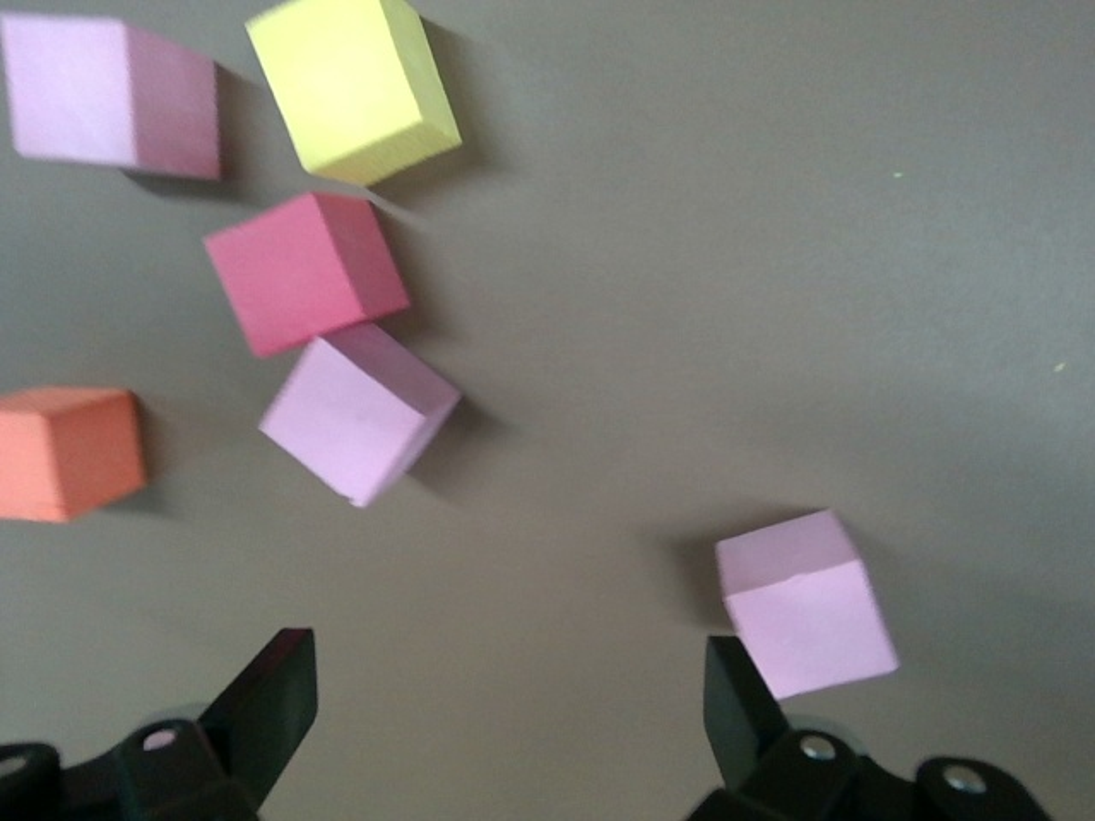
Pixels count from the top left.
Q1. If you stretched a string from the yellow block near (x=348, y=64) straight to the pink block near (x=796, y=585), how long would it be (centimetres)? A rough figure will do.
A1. 30cm.

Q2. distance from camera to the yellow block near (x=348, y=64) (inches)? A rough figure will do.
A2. 11in.

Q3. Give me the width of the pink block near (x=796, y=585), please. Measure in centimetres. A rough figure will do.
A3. 6cm.

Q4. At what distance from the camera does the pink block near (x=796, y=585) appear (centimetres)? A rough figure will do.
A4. 30cm.

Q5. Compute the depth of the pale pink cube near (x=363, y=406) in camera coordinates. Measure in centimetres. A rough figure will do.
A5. 31cm.

